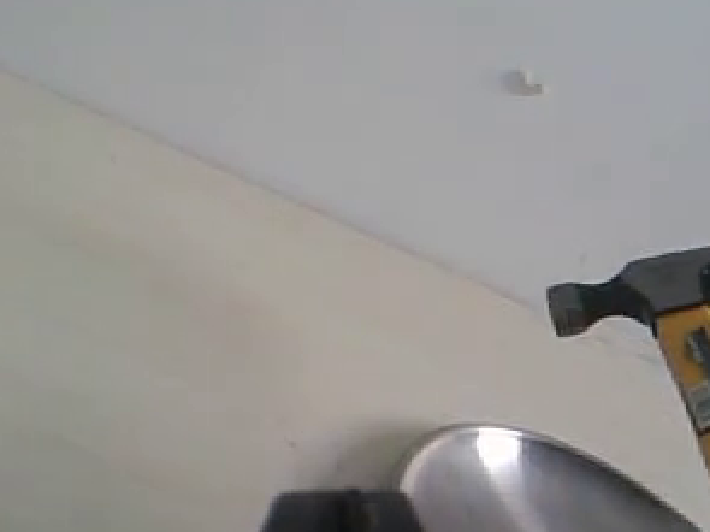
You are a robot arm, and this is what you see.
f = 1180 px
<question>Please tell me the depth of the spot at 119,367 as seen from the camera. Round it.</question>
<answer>Approximately 48 cm</answer>
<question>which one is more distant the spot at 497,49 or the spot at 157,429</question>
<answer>The spot at 497,49</answer>
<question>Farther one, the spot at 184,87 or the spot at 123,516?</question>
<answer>The spot at 184,87</answer>
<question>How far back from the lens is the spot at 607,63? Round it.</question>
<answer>Approximately 63 cm</answer>
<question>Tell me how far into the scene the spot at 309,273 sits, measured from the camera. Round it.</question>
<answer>Approximately 62 cm</answer>
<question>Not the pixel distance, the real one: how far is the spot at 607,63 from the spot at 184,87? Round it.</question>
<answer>Approximately 23 cm</answer>
